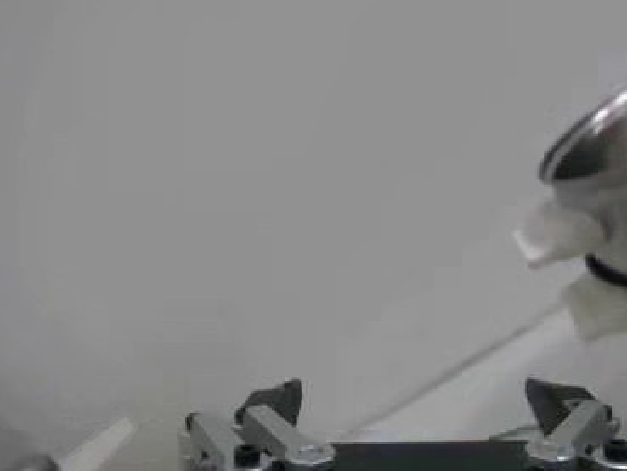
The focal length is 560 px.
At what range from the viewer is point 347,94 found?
2.196 feet

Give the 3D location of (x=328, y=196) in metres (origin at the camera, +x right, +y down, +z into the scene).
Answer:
(0.021, -0.048, 0.695)

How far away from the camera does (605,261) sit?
321mm

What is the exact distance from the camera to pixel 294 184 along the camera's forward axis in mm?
700

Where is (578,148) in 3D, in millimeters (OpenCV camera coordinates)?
(200, -66, 402)

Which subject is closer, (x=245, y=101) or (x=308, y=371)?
(x=245, y=101)

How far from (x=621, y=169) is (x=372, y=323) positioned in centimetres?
49.1

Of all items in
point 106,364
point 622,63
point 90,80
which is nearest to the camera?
point 622,63

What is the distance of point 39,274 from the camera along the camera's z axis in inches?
30.86

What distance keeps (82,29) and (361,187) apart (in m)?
0.382

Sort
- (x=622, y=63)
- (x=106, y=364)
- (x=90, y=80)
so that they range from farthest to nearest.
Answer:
(x=106, y=364), (x=90, y=80), (x=622, y=63)

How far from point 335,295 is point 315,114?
0.737 feet

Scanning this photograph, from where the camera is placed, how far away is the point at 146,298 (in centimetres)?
76.4

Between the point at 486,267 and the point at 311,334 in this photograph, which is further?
the point at 311,334

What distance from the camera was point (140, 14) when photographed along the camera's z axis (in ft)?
2.289

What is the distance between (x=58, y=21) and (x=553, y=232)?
0.649m

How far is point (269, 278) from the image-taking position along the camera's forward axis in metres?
0.728

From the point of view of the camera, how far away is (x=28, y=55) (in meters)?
0.732

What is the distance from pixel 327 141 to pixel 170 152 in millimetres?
195

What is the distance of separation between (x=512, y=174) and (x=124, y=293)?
52.0cm

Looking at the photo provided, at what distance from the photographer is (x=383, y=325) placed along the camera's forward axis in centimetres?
71.3

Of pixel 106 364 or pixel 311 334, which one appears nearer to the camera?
pixel 311 334

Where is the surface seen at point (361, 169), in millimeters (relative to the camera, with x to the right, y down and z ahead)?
(60, -80, 682)
